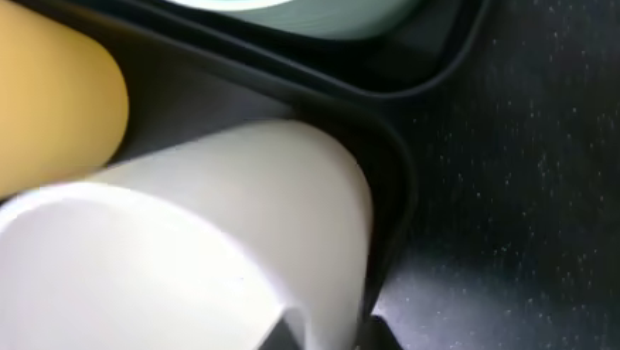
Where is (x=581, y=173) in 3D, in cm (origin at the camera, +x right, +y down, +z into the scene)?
(9.2, -0.1, 15.1)

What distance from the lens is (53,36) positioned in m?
0.16

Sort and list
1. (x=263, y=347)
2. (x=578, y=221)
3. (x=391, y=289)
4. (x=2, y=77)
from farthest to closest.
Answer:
1. (x=391, y=289)
2. (x=578, y=221)
3. (x=2, y=77)
4. (x=263, y=347)

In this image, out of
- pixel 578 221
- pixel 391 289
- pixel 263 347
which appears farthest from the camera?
pixel 391 289

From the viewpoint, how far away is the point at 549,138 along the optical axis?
0.503ft

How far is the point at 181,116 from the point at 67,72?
0.143 ft

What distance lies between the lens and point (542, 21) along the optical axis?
0.488 ft

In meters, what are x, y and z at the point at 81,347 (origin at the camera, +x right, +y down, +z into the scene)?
(-0.055, 0.042, 0.115)

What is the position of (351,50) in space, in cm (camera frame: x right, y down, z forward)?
(1.5, -4.4, 16.3)

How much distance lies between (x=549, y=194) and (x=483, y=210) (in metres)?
0.02

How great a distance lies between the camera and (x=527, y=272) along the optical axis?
160mm

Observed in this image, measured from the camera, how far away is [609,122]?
14.7 cm

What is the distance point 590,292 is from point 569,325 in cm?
1.4

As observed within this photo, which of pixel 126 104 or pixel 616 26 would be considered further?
pixel 126 104

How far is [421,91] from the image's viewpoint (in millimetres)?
161

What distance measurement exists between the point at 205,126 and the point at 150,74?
0.03 metres

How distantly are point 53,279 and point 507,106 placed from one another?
145 millimetres

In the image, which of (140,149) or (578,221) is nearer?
(578,221)

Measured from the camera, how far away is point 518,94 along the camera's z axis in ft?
0.51

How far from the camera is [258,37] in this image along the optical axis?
173 millimetres

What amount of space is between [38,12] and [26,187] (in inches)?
3.58

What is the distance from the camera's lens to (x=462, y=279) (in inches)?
6.56
